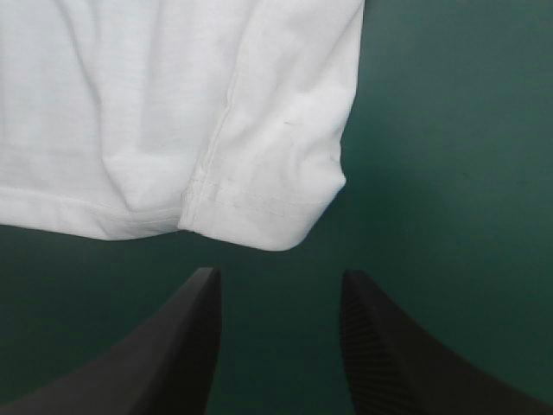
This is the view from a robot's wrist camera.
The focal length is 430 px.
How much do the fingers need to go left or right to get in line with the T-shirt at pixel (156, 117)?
Left by 6.2 centimeters.
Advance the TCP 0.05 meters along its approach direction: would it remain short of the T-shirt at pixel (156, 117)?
Yep.
